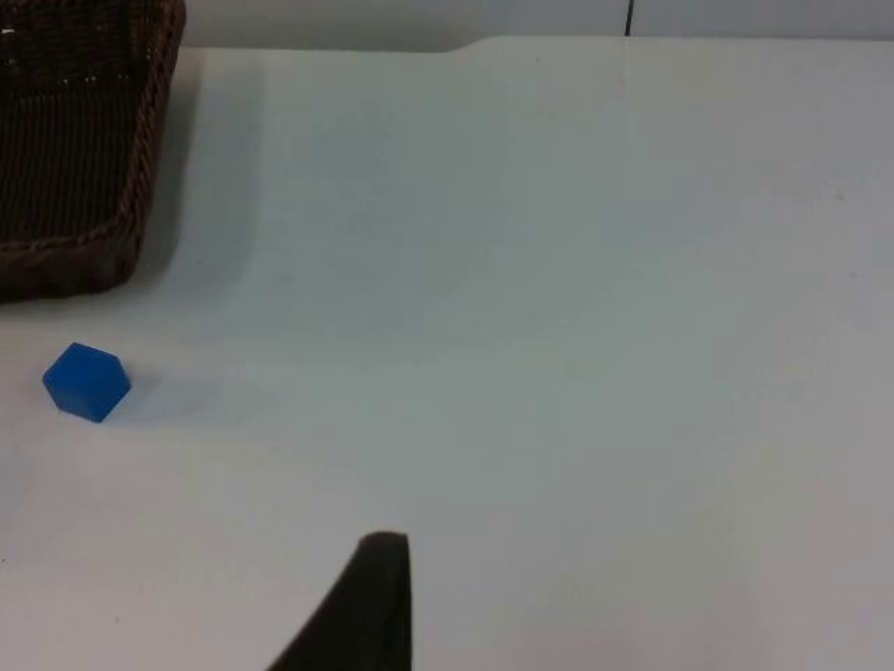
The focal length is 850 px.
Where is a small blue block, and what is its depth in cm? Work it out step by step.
Location: (87, 380)
Opposite edges: (61, 355), (115, 410)
Size in pixels = sqrt((115 - 61)^2 + (410 - 355)^2) = 77 px
Physical size: about 4.1 cm
Depth = focal length * physical size / size in pixels = 850 * 4.1 / 77 = 45.3 cm
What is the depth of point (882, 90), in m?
0.669
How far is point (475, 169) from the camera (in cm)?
61.5
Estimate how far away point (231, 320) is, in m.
0.525
